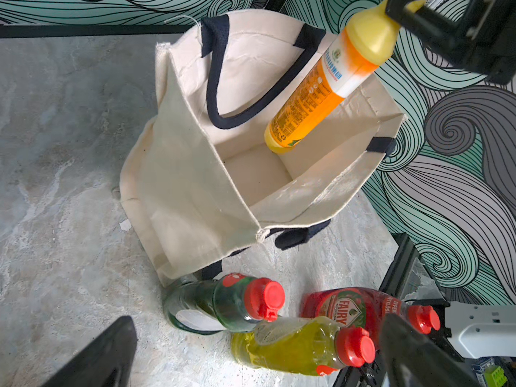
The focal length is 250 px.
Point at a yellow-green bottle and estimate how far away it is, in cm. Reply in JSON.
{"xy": [309, 346], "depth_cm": 25.6}
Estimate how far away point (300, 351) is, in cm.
26.0
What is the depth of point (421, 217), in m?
0.689
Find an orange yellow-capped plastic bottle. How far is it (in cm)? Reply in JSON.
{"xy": [362, 47], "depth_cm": 23.8}
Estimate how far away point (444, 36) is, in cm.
20.8
